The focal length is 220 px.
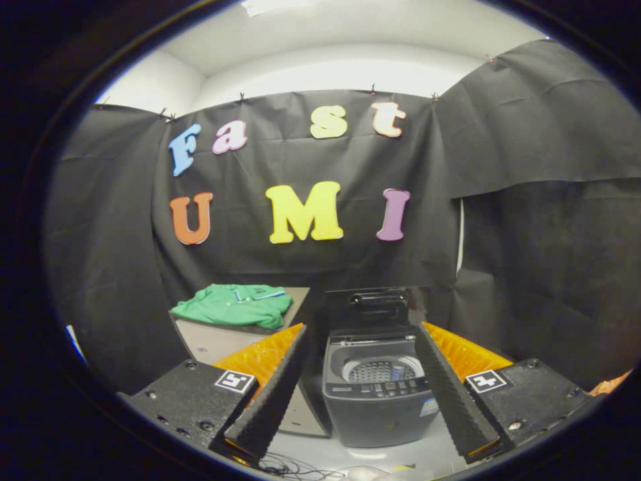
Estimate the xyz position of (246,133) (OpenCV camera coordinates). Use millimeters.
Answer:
(-442, -656, 984)

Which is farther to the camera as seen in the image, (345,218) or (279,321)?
(345,218)

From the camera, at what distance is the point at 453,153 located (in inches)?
33.46

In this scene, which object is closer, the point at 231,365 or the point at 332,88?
the point at 231,365

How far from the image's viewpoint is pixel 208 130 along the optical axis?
3.216ft

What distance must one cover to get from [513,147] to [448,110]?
54.4cm

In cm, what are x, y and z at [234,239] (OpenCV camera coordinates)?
(-45.1, -0.7, 105.7)

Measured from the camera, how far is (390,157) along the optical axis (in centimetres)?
98.9

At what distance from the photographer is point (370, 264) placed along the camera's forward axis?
1057 mm

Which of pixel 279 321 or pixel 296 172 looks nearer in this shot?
pixel 279 321

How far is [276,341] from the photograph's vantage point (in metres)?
0.124

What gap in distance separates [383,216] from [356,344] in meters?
0.694

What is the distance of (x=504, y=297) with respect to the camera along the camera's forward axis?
598mm

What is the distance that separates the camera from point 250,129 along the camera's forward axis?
0.982 metres

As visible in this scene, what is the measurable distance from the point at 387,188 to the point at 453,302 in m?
0.772

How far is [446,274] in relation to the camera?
947 mm

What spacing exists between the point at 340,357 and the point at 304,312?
217mm
